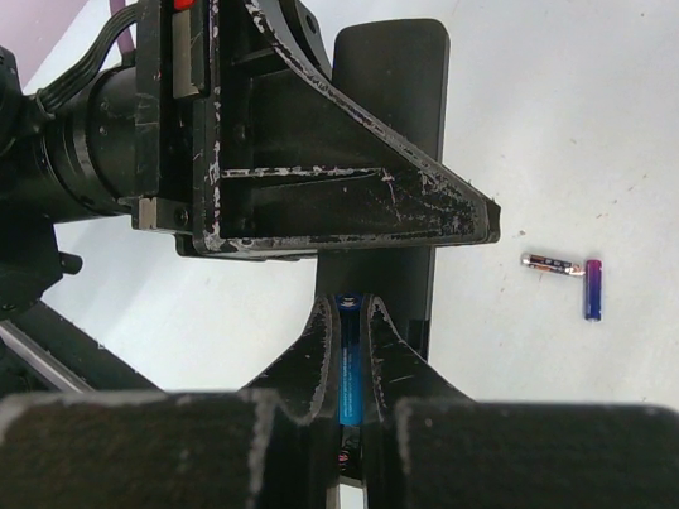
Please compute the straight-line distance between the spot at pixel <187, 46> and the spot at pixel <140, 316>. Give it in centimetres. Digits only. 33.9
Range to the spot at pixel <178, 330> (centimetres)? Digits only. 43.0
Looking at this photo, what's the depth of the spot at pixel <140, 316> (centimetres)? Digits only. 44.6
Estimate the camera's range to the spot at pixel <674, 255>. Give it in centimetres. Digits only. 33.5
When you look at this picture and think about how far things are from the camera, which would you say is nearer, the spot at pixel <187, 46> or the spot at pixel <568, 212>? spot at pixel <187, 46>
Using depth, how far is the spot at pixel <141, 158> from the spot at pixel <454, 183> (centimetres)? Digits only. 9.6
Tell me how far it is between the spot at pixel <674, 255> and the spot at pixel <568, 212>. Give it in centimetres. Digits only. 7.6
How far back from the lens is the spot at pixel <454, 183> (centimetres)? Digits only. 14.0
